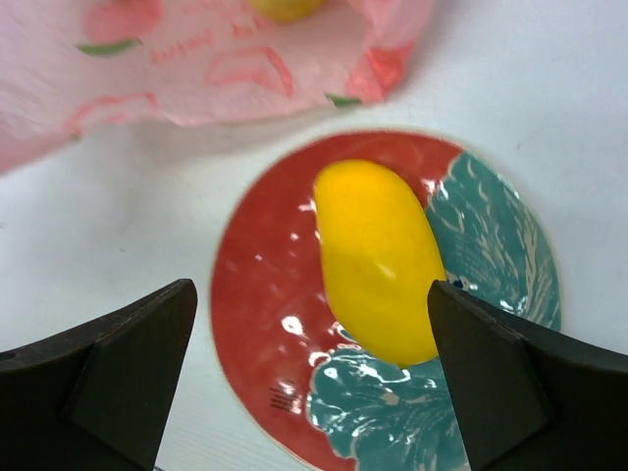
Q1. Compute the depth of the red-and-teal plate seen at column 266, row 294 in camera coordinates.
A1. I'd say 256 millimetres.

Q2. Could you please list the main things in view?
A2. Yellow-orange oblong object, round plate, patterned bag, gripper fingers

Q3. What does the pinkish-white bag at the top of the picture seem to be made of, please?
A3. Thin plastic

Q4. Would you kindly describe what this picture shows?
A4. A yellow-orange, fruit-like object sits on a round red-and-teal plate on a white surface, between two dark gripper fingers, with a pinkish-white patterned bag at the top.

